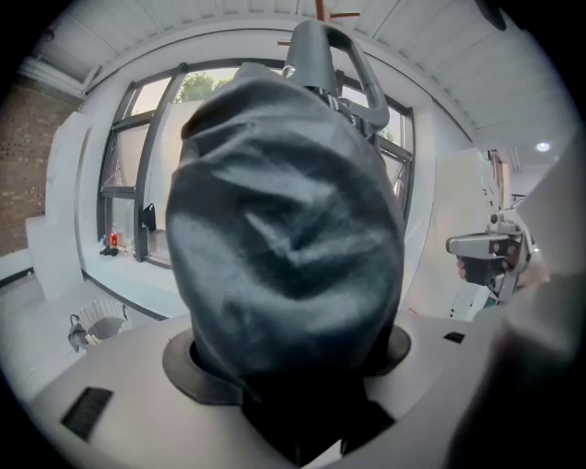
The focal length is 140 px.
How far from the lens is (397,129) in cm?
106.1

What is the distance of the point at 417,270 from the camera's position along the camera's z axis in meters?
0.93

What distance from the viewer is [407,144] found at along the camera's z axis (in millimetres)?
1043

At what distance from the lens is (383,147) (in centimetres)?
101.2

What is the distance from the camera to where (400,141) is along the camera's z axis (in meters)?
1.08

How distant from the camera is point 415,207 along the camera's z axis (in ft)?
3.39

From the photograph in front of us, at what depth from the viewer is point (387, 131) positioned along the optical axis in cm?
105.8
